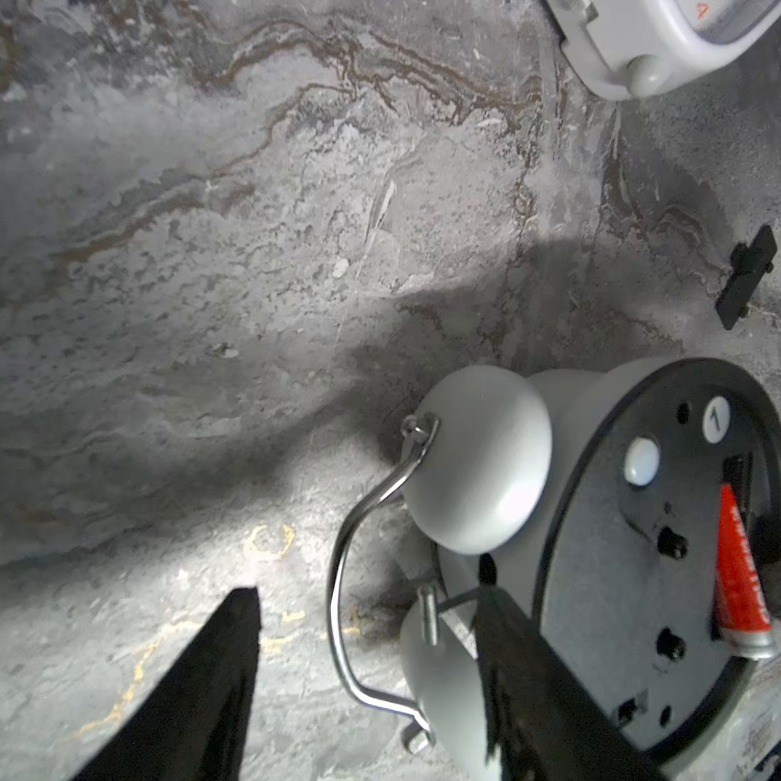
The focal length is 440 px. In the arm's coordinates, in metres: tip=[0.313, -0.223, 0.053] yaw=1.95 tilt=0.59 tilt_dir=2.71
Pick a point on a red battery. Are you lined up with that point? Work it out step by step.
Red battery: at (742, 616)
Where the gripper would land: (311, 537)
Offset right in the picture ≈ 0.118 m
Offset up in the picture ≈ -0.023 m
Picture right, in the arm's axes = (cos(yaw), sin(yaw)) = (cos(1.95), sin(1.95)) = (-0.370, 0.929)
Picture up, in the arm's axes = (-sin(yaw), cos(yaw)) = (-0.929, -0.370)
Move = offset right × picture right + offset up × picture up = 0.118 × (-0.370, 0.929) + (-0.023) × (-0.929, -0.370) = (-0.022, 0.118) m
Goal = tip + move = (0.313, -0.223) + (-0.022, 0.118) = (0.291, -0.105) m
Distance to move = √((-0.022)² + 0.118²) = 0.120 m
Lined up (within 0.02 m)? 0.120 ≥ 0.02, so no
